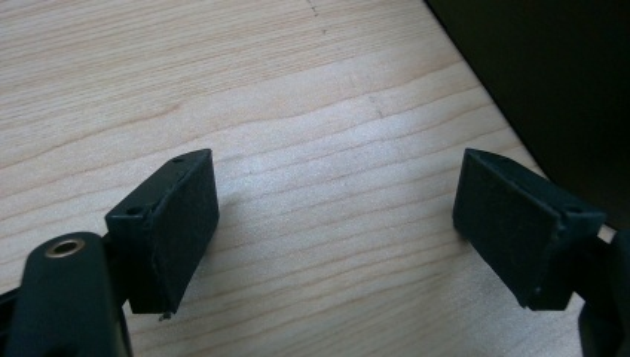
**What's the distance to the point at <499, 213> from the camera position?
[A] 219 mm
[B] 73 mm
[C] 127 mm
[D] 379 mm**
B

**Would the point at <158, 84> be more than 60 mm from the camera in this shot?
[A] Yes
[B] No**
A

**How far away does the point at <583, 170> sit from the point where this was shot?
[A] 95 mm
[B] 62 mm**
A

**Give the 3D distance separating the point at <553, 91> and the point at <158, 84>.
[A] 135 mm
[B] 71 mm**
A

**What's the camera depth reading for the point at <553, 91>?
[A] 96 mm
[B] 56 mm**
A

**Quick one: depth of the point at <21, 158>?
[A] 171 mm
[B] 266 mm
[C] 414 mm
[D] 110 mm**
D

